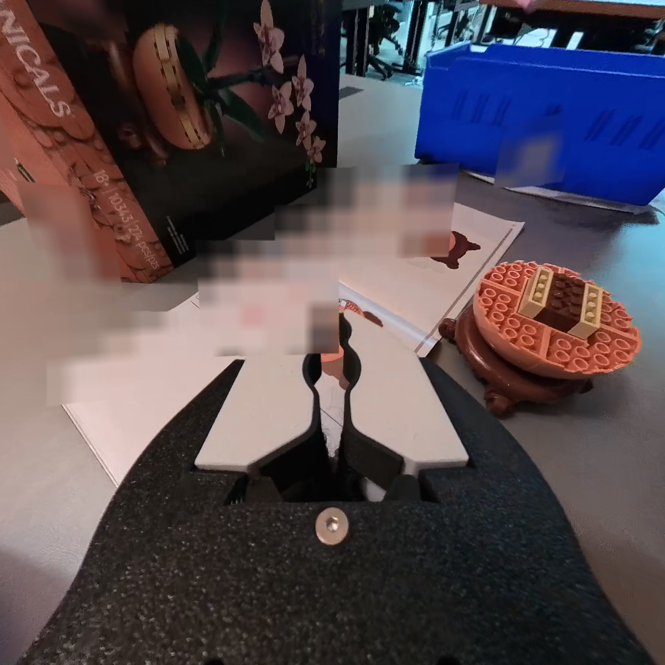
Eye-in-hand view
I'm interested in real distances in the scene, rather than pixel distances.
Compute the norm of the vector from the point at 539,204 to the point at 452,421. ~375 mm
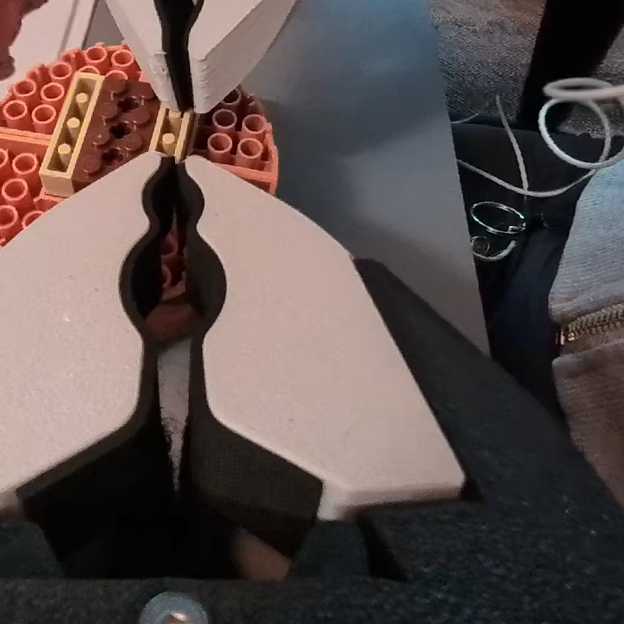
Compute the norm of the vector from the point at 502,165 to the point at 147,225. ~288 mm
